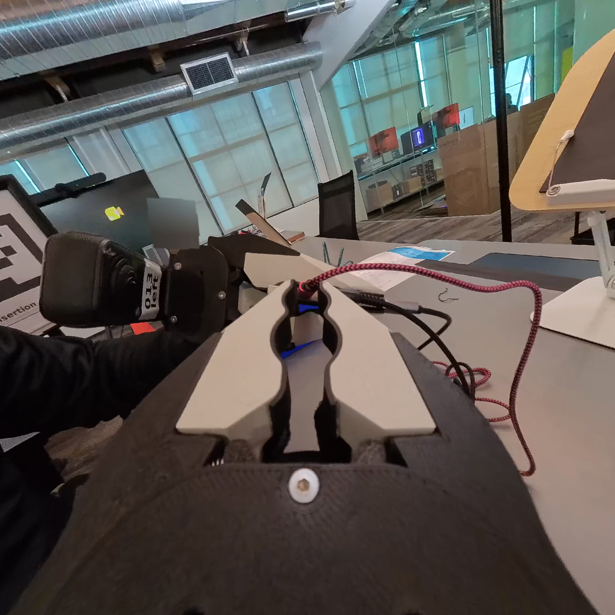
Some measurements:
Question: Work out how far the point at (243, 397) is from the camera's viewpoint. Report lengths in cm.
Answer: 7.1

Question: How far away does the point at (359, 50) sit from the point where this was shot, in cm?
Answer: 418.8

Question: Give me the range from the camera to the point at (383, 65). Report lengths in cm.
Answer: 496.9

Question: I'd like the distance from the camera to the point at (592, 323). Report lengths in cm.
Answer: 33.7

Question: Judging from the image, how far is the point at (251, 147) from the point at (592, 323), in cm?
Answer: 557.5

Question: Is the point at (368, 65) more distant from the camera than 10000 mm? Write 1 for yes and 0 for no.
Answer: 0

